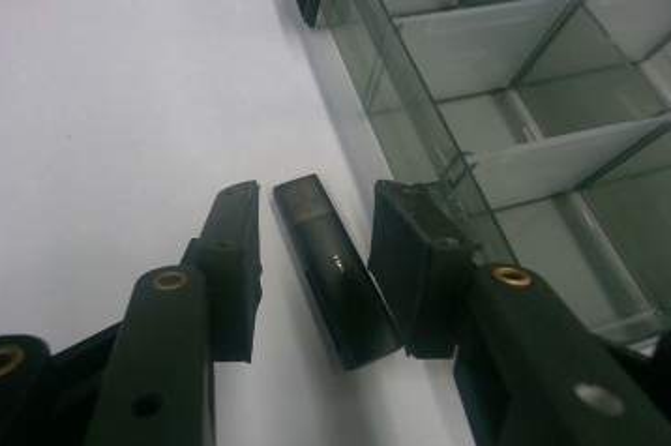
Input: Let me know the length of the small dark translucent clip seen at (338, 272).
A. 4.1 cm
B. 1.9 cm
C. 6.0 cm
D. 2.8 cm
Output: C. 6.0 cm
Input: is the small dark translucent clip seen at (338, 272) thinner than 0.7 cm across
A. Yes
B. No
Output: B. No
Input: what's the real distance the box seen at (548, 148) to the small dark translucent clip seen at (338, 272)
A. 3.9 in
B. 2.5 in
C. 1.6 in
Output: B. 2.5 in
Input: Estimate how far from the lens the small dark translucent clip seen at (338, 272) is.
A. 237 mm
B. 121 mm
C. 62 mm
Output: B. 121 mm
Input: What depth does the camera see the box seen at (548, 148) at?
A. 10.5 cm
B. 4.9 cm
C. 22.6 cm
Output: A. 10.5 cm
